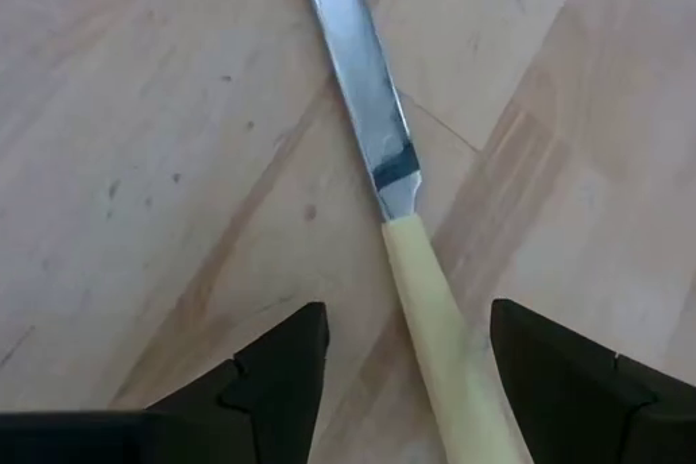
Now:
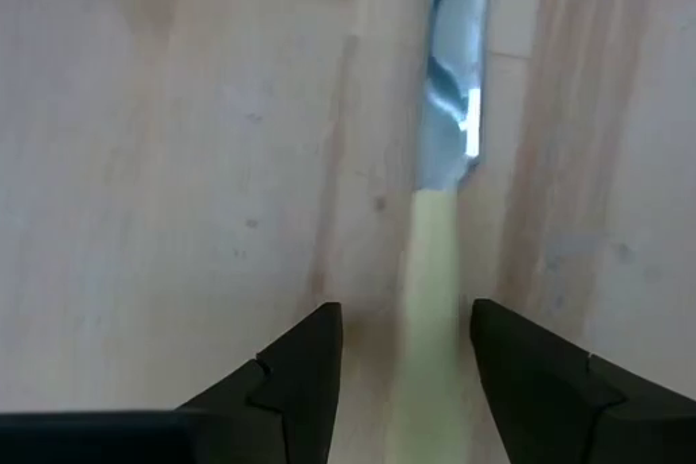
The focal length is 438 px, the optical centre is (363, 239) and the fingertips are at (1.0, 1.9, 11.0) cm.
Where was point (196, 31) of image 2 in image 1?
out of view
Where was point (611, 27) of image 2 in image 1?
[541, 161]
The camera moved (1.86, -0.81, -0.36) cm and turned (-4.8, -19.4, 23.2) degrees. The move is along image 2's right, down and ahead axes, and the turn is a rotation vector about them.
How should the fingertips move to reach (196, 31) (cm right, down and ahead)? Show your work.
In image 1: out of view, so can't triangulate
Depth by eye ≈ 10.9 cm
Right of the camera = (x - centre x) * depth / focal length = (196 - 363) * 10.9 / 438 = -4.2 cm
Down from the camera = (y - centre y) * depth / focal length = (31 - 239) * 10.9 / 438 = -5.2 cm
Offset = (right, down, depth) - fingertips = (-4.2, -5.2, 10.9) - (1.0, 1.9, 11.0) = (-5.2, -7.1, -0.1) cm
If I closed now, would that point be between the fingertips? no
